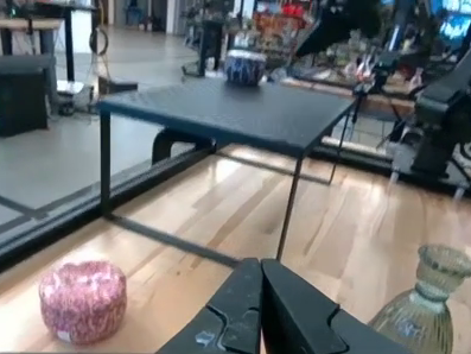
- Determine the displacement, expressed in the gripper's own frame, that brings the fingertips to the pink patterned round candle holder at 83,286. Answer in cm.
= left: 11.7, then down: 8.9, then forward: 15.3
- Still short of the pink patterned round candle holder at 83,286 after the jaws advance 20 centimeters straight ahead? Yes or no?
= No.
